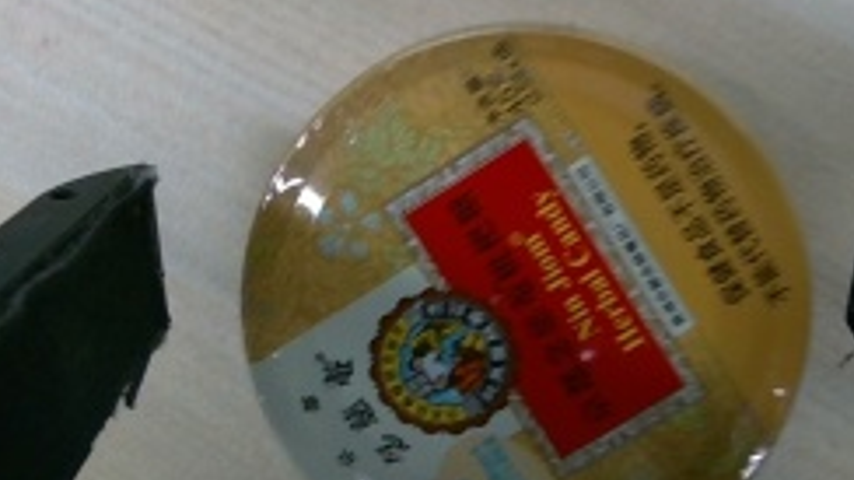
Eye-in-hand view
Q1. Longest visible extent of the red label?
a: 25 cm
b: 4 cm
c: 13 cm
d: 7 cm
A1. b

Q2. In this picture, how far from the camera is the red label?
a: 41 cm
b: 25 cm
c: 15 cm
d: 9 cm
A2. d

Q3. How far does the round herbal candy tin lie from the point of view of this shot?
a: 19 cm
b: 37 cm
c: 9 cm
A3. c

